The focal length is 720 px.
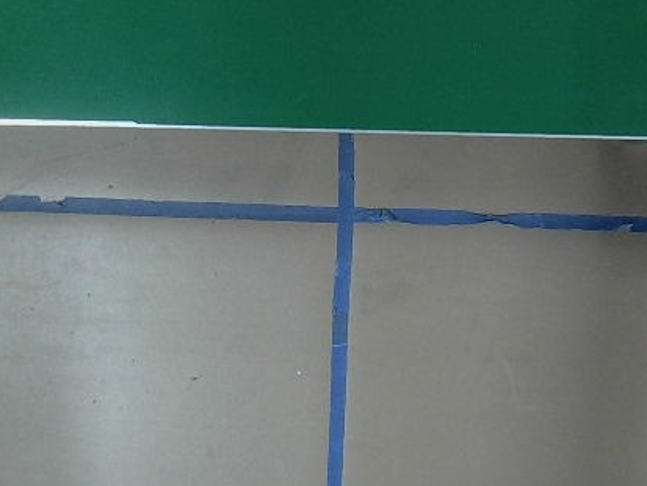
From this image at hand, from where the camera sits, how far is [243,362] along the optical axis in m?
0.468

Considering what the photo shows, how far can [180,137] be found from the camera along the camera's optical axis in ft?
1.480

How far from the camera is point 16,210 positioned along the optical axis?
45.9 centimetres

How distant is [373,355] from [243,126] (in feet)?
0.575

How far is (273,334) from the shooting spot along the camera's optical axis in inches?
18.32

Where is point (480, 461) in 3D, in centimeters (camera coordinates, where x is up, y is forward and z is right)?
(-14.6, 47.3, 10.4)

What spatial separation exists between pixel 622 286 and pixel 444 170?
5.42 inches

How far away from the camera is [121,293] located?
0.464 meters

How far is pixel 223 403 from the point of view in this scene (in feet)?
1.548

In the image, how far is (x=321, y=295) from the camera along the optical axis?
1.514 ft

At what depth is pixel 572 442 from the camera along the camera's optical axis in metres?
0.470

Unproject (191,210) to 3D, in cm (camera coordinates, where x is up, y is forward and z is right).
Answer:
(2.0, 45.6, -8.2)

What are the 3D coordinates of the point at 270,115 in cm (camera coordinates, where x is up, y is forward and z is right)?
(6.5, 37.6, -2.7)

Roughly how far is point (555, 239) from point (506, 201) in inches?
1.56

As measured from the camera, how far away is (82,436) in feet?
1.564

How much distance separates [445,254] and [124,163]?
0.680 ft

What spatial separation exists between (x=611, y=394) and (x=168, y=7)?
1.170 ft

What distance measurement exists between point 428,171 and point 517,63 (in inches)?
3.86
